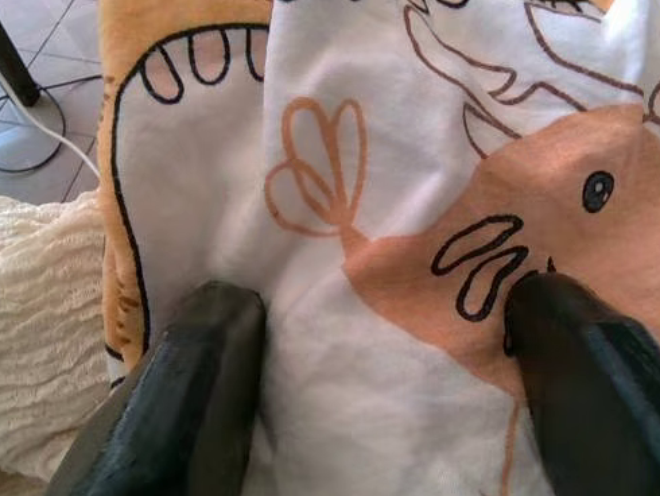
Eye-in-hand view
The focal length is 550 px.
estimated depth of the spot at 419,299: 9.1 cm.
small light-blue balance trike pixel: Not in frame.
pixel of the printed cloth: 459,213
